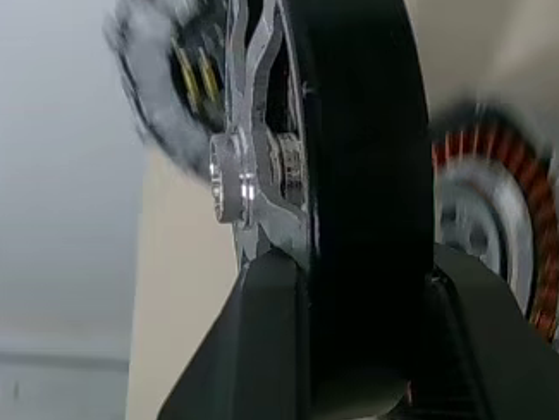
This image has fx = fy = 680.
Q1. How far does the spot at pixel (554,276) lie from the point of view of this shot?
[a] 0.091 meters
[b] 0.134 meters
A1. b

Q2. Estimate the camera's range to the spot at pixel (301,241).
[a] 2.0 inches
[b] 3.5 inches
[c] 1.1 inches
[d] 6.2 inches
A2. b

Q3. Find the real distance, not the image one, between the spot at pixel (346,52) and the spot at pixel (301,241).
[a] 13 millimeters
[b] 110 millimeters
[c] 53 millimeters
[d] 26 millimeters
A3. d

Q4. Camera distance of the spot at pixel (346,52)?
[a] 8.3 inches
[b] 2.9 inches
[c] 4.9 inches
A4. b

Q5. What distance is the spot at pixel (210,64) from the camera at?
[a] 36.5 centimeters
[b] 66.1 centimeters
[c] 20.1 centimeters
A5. c

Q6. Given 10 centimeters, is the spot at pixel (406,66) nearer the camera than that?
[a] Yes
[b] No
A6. a

